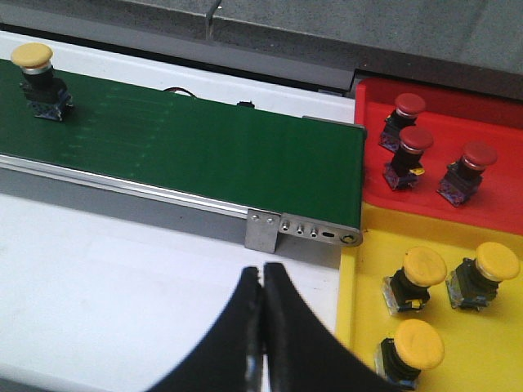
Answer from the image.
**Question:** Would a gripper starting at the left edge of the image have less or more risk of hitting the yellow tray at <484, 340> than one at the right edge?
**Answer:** less

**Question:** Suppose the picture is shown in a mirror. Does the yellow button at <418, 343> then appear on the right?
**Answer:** no

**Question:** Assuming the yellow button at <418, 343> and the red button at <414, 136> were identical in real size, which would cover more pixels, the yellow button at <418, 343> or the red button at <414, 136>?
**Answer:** the yellow button

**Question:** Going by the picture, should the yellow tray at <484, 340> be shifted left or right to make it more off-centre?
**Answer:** right

